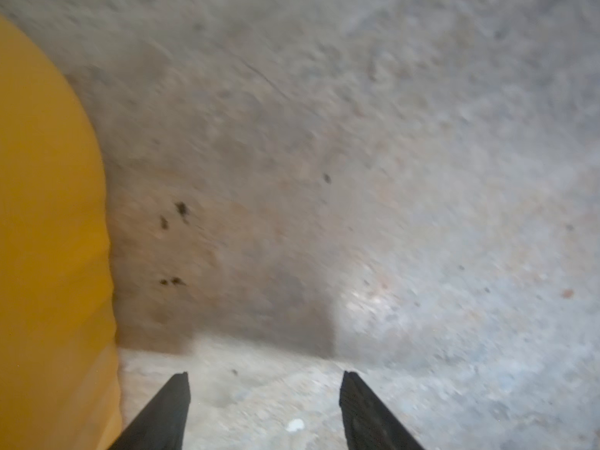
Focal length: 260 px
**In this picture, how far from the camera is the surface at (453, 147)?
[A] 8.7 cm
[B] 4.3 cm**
A

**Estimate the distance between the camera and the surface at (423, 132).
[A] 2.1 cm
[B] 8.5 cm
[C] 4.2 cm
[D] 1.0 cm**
B

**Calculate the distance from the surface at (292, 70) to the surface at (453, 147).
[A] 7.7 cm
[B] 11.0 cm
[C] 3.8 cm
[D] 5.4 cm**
D

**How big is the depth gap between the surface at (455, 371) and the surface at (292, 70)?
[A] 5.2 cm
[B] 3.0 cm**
B

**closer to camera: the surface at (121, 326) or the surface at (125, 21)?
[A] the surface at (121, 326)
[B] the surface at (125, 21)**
B

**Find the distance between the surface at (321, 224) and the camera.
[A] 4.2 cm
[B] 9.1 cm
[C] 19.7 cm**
B

